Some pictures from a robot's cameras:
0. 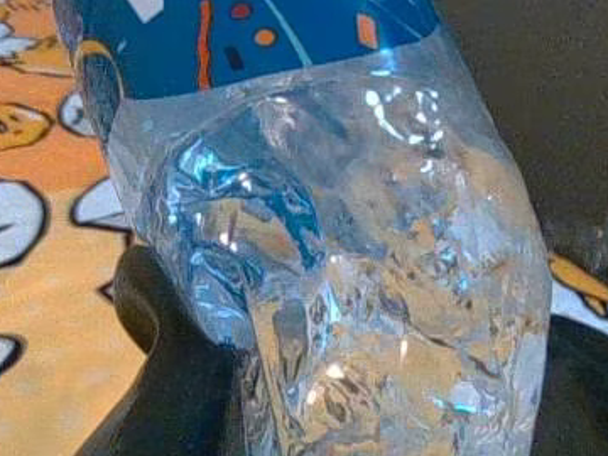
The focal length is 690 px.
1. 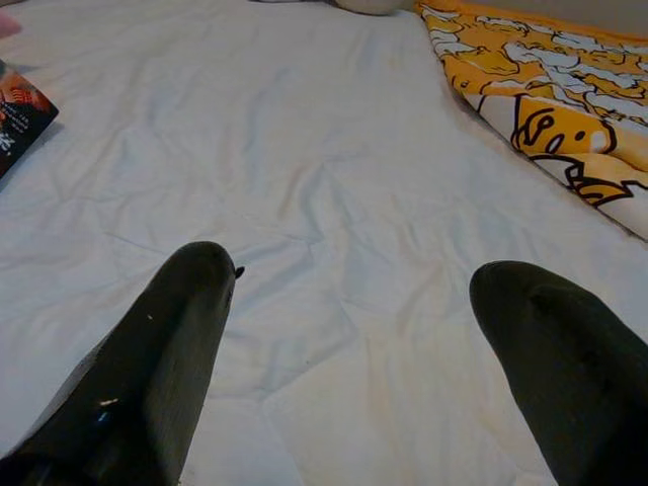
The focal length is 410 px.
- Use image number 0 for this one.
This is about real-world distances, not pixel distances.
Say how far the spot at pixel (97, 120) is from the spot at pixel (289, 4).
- 1.5 inches
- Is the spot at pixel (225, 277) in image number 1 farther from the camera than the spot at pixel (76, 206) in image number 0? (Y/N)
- N
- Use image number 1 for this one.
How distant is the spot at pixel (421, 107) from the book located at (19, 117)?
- 19.4 inches
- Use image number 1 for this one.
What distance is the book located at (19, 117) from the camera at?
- 15.0 inches
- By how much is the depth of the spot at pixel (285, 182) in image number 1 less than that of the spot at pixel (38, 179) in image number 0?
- 4.3 inches
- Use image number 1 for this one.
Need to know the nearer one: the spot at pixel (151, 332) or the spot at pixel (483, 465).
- the spot at pixel (151, 332)
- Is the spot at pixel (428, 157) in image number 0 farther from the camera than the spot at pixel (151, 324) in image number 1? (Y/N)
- Y
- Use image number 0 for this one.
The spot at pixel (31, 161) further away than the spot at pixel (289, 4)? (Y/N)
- Y
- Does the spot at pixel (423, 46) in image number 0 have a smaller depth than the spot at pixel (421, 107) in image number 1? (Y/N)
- Y
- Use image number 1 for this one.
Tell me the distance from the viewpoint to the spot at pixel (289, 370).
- 10.4 inches
